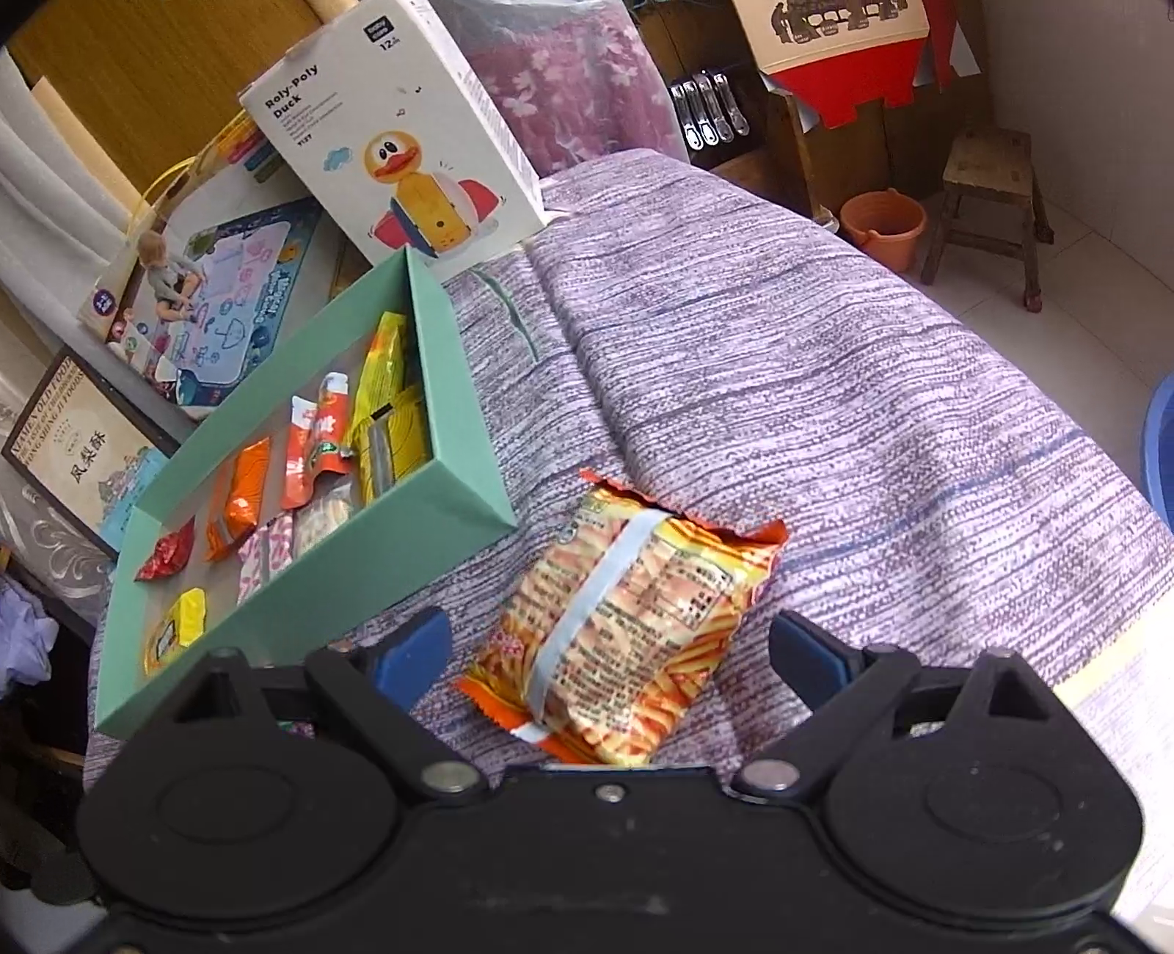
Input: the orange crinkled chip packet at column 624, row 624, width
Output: 72 mm wide.
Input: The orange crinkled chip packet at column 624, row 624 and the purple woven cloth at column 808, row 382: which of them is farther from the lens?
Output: My answer is the purple woven cloth.
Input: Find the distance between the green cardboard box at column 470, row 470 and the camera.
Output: I'd estimate 222 mm.
